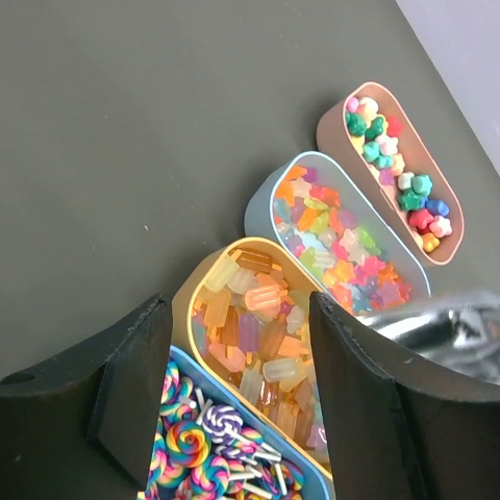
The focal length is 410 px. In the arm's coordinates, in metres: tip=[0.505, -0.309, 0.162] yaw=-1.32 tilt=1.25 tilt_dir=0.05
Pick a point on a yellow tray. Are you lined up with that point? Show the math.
Yellow tray: pixel (297, 278)
Spot straight below the gripper: (130, 338)
Error right in the image ≈ 0.112 m
Error up in the image ≈ 0.048 m
Image right, in the arm's axes = (cos(yaw), sin(yaw)) = (cos(-1.32), sin(-1.32)) = (0.248, -0.969)
Image up, in the arm's axes = (-sin(yaw), cos(yaw)) = (0.969, 0.248)
Move = error right × image right + error up × image up = 0.112 × (0.248, -0.969) + 0.048 × (0.969, 0.248) = (0.074, -0.097) m
New position = tip + move = (0.505, -0.309) + (0.074, -0.097) = (0.579, -0.406) m
Length of the move = √(0.074² + (-0.097)²) = 0.122 m
Lined up (within 0.02 m)? 0.122 ≥ 0.02, so no
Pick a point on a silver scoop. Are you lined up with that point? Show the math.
Silver scoop: pixel (473, 333)
Spot straight below the gripper: (130, 338)
Error right in the image ≈ 0.161 m
Error up in the image ≈ -0.001 m
Image right, in the arm's axes = (cos(yaw), sin(yaw)) = (cos(-1.32), sin(-1.32)) = (0.248, -0.969)
Image up, in the arm's axes = (-sin(yaw), cos(yaw)) = (0.969, 0.248)
Move = error right × image right + error up × image up = 0.161 × (0.248, -0.969) + (-0.001) × (0.969, 0.248) = (0.039, -0.156) m
New position = tip + move = (0.505, -0.309) + (0.039, -0.156) = (0.544, -0.465) m
Length of the move = √(0.039² + (-0.156)²) = 0.161 m
Lined up (within 0.02 m)? 0.161 ≥ 0.02, so no
